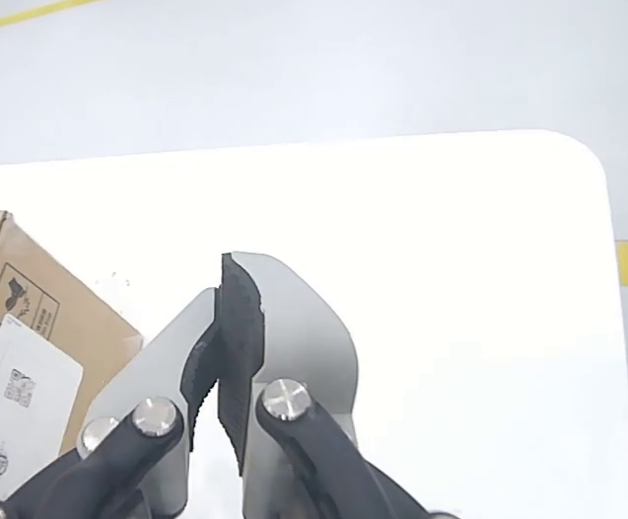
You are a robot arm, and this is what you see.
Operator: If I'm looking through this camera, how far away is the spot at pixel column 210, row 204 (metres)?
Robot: 0.432
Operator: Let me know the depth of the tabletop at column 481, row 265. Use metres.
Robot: 0.346
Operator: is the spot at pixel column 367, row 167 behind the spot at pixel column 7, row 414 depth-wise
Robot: Yes
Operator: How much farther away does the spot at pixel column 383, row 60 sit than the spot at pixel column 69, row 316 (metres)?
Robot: 1.207
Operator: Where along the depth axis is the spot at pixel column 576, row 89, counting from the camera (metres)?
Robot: 1.264
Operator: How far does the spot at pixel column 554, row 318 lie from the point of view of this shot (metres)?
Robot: 0.316
